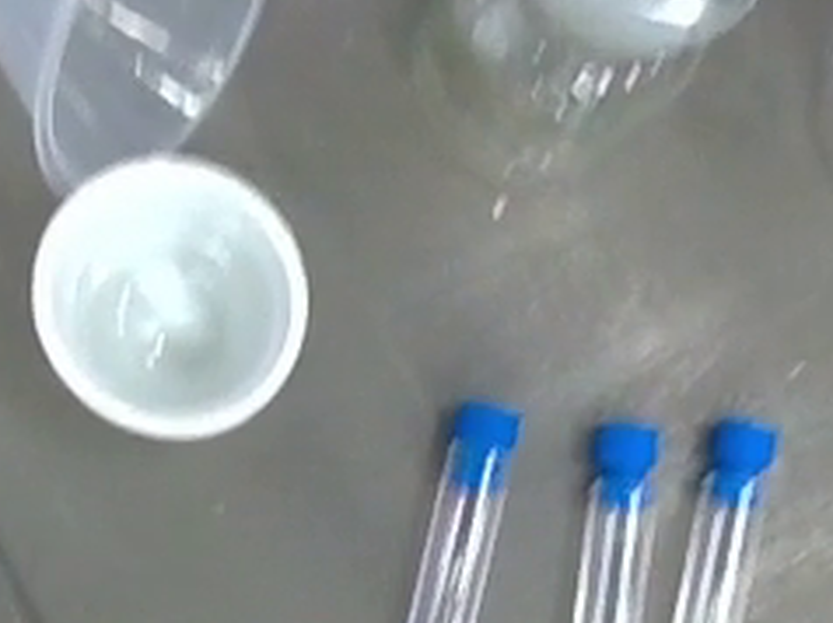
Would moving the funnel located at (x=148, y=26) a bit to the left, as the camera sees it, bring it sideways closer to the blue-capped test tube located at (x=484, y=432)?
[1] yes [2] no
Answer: 2
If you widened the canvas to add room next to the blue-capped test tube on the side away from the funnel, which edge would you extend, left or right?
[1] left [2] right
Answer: 2
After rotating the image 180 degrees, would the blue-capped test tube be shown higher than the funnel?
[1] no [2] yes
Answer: 2
